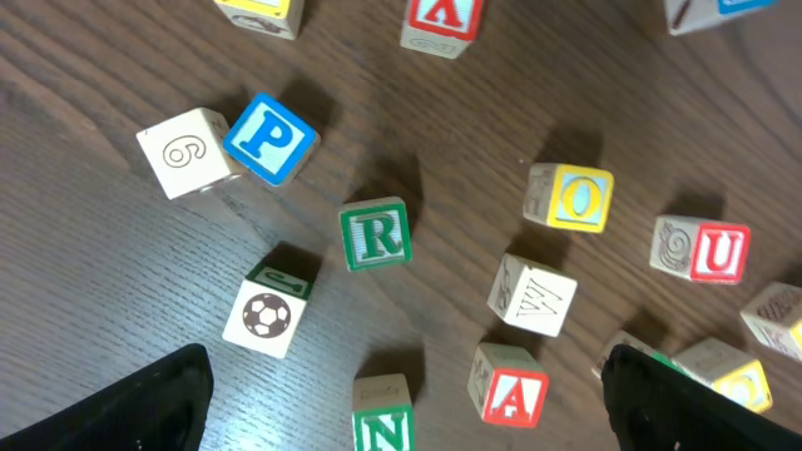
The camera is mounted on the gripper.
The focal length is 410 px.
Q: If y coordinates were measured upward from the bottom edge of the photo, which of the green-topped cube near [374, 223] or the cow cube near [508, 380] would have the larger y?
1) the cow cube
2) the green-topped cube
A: 2) the green-topped cube
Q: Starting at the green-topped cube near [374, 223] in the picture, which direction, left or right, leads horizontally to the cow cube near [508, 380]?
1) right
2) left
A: 1) right
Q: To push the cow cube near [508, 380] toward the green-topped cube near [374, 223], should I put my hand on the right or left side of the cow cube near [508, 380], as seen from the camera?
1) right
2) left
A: 1) right
